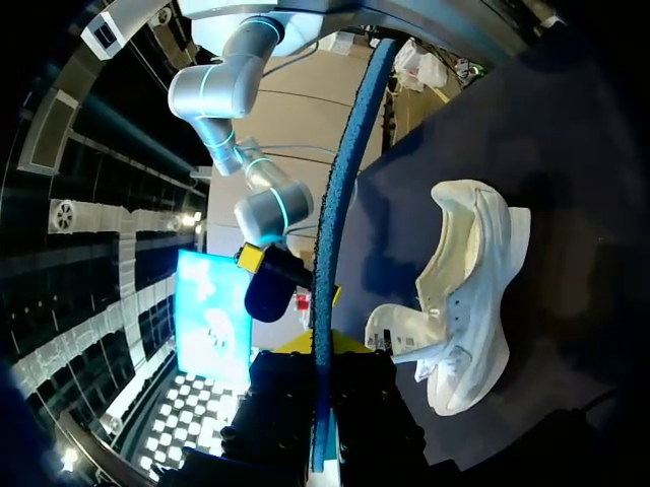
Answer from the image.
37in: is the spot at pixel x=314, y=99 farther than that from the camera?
Yes
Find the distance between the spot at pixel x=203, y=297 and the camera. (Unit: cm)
I'd estimate 141.6cm.
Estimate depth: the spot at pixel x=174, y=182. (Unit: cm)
Around 451.1cm.
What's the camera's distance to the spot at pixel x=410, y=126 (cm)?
177.0cm.
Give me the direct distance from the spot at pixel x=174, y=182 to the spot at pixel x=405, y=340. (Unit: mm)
Roughly 6207mm in a straight line.
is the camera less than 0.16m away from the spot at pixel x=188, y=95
No
